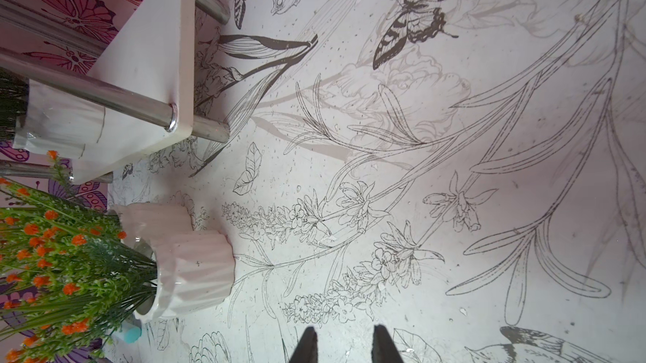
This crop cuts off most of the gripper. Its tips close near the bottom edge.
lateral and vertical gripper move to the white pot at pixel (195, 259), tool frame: Left: 164mm, down: 86mm.
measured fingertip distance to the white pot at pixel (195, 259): 240mm.
